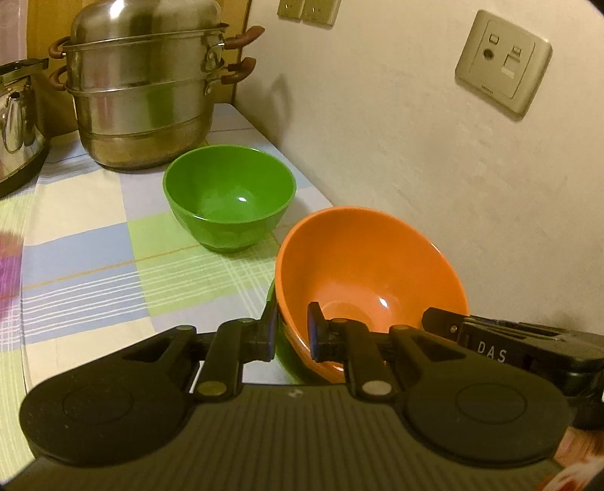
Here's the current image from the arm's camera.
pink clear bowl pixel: no pink clear bowl in view
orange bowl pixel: [368, 280]
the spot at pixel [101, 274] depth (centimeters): 26
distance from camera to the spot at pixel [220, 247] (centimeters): 30
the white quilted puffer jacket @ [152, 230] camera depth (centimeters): not in frame
